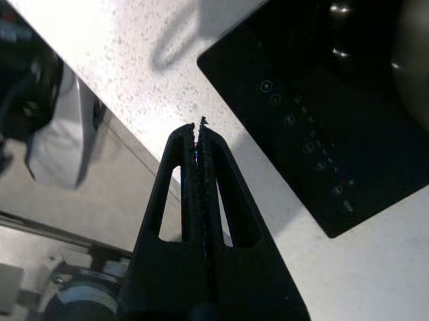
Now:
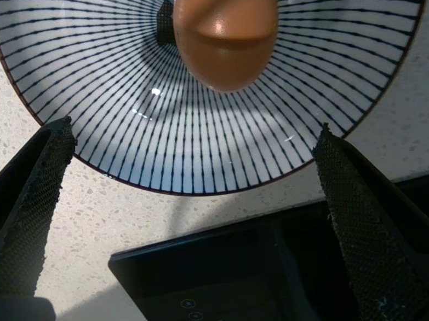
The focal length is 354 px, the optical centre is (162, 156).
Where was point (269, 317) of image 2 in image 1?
[335, 85]
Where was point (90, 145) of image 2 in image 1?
out of view
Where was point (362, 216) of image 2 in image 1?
on the gripper
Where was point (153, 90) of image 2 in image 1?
out of view
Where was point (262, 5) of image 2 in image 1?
out of view
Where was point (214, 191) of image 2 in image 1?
out of view
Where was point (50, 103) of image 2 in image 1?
out of view
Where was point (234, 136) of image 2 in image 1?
out of view
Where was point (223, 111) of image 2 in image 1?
out of view
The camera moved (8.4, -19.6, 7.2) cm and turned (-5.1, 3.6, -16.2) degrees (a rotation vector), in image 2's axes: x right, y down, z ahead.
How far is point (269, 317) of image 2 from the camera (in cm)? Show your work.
Match in image 1: (335, 85)
Lens distortion: small
Without the rotation = (335, 85) rotated by (5.1, -3.6, 16.2) degrees = (328, 102)
Parallax in y = 102 − 317 = -215 px
Pixels from centre = 102 − 156 = -54 px
Depth = (focal length × move down − pixels from centre × move ahead) ÷ parallax = (354 × (-19.6) − (-54) × 7.2) ÷ (-215) = (-6938.4 − (-388.8)) ÷ (-215) = -6549.6 ÷ (-215) = 30.5 cm
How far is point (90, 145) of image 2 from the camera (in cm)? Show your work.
Match in image 1: out of view, so can't triangulate
Depth by eye ≈ 19.4 cm
